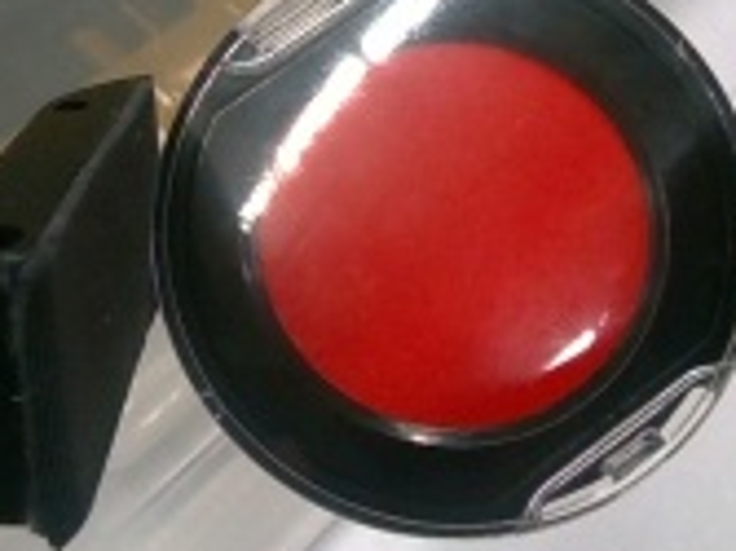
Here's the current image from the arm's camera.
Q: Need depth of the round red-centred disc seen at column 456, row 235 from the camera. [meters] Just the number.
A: 0.090
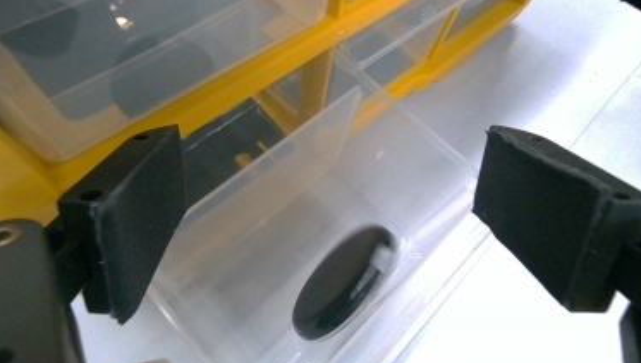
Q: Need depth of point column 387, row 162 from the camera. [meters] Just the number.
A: 0.270
